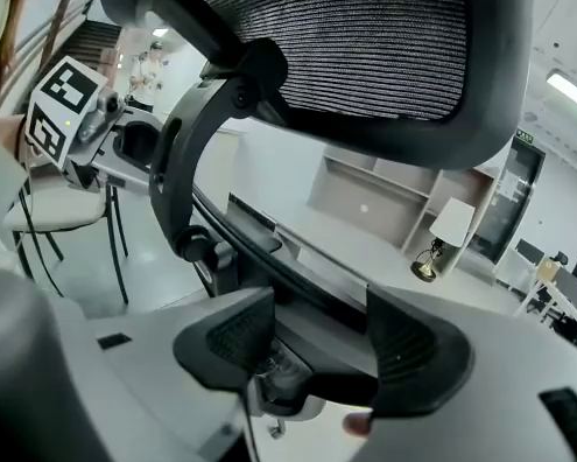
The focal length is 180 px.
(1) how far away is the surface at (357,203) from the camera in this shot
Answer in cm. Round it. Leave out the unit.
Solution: 100
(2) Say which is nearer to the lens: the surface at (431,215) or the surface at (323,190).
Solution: surface at (431,215)
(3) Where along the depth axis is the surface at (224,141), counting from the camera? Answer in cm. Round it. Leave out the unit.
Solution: 117
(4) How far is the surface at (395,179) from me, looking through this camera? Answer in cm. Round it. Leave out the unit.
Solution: 77
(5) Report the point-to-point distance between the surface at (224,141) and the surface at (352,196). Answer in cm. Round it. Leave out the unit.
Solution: 99
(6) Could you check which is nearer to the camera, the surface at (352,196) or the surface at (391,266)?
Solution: surface at (391,266)
